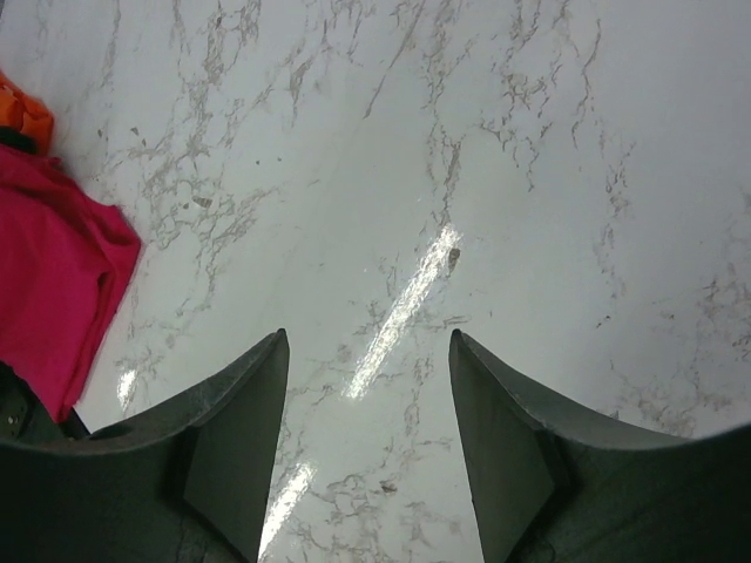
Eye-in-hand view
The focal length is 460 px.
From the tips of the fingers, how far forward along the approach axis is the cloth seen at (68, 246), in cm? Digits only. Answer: 24.6
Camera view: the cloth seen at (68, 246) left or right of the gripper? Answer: left
